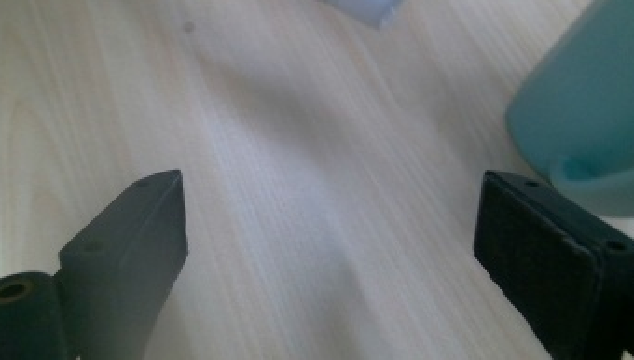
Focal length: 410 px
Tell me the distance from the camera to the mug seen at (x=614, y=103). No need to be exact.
14 cm

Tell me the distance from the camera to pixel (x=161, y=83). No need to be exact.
18 cm

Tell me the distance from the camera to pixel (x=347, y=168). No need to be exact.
18 cm

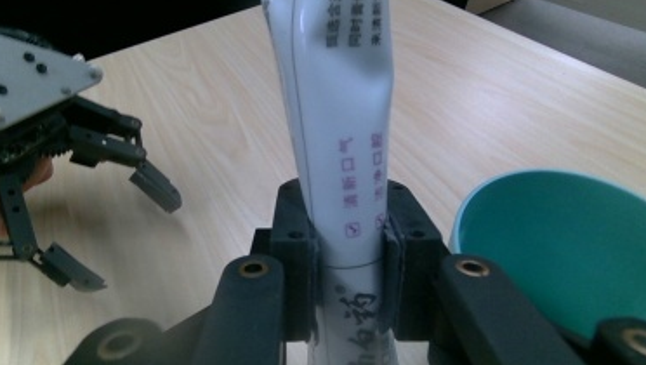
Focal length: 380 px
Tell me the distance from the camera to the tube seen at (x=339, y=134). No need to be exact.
7 cm

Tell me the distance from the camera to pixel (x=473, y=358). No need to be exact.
6 cm

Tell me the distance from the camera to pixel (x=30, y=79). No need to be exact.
18 cm

